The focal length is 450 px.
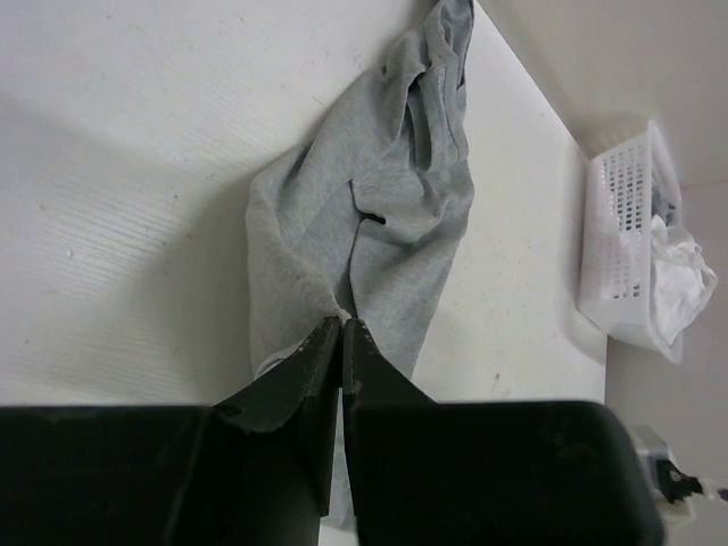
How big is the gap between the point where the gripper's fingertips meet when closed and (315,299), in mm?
20

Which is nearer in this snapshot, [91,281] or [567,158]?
[91,281]

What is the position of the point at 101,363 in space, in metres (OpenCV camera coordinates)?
(-0.133, 0.044, 0.230)

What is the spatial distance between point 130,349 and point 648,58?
0.713 meters

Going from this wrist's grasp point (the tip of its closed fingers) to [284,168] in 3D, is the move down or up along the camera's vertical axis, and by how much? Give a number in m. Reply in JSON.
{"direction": "up", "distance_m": 0.093}

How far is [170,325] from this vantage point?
255mm

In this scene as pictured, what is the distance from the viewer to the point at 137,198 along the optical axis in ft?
0.810

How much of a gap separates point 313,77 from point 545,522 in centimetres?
36.0

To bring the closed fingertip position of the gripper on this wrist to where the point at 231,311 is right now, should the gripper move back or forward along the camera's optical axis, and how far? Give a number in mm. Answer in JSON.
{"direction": "forward", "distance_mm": 133}

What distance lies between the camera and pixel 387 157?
37.5 centimetres

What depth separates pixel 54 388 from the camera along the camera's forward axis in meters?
0.215

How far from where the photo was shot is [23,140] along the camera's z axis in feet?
0.695

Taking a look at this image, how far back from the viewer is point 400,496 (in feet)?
0.097

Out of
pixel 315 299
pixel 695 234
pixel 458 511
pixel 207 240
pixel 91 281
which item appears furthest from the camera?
pixel 695 234

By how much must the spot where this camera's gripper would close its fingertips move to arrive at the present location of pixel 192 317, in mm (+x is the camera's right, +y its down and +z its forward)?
(-93, 6, 115)

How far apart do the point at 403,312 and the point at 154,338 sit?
0.192 metres

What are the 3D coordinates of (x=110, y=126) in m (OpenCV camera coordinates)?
(-0.133, -0.083, 0.239)

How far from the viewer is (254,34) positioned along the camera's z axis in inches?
12.04

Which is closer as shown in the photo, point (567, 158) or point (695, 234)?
point (567, 158)

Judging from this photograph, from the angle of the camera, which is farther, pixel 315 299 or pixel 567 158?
pixel 567 158

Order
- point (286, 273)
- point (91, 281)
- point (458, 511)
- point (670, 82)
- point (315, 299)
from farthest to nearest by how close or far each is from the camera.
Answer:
1. point (670, 82)
2. point (91, 281)
3. point (286, 273)
4. point (315, 299)
5. point (458, 511)

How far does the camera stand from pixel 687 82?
616 millimetres

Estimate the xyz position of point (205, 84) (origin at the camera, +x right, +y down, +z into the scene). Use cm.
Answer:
(-9.5, -12.3, 27.9)

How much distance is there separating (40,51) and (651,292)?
0.837 meters

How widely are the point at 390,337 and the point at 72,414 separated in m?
0.333

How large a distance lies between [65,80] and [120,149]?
0.132 ft

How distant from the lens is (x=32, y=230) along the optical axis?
0.212m
